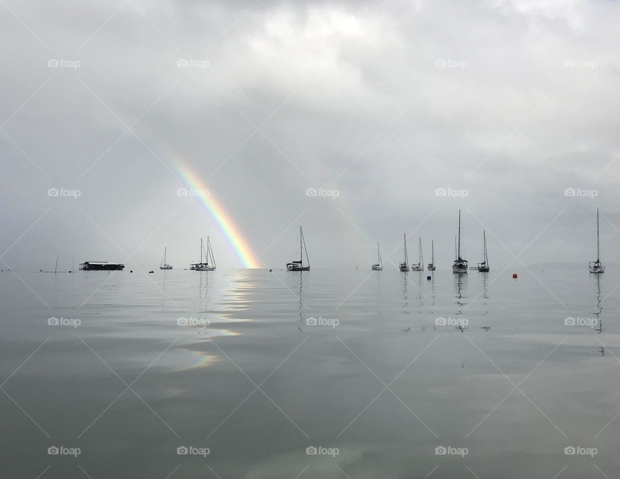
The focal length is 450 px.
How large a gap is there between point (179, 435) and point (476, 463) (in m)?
5.59

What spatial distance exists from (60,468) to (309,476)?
416 cm

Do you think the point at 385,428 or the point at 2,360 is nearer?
the point at 385,428

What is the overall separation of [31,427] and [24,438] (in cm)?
55

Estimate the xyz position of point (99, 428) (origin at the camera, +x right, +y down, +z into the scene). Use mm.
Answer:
(-4247, 3816, 9133)

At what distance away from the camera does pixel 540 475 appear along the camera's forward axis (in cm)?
755

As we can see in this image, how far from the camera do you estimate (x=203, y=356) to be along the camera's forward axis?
15.5 metres

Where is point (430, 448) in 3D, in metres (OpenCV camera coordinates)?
(2.26, 3.93, 8.47)

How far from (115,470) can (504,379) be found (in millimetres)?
10260

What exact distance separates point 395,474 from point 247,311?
23.4m

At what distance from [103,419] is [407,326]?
1621 cm

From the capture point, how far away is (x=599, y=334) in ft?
67.6

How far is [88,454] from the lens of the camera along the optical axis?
26.4 feet

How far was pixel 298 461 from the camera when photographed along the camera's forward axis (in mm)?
7941

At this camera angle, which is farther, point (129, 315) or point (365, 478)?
point (129, 315)

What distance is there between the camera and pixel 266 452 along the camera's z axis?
8.20 meters

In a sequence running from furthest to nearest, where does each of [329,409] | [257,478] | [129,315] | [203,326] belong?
1. [129,315]
2. [203,326]
3. [329,409]
4. [257,478]

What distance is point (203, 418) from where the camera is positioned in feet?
31.8

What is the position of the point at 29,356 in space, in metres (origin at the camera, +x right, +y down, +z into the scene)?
(-9.47, 3.96, 15.26)

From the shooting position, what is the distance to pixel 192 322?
23922mm

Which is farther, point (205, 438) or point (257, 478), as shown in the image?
point (205, 438)

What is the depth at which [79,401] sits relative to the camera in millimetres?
10602

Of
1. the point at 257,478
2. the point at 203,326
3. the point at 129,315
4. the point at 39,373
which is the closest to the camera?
the point at 257,478
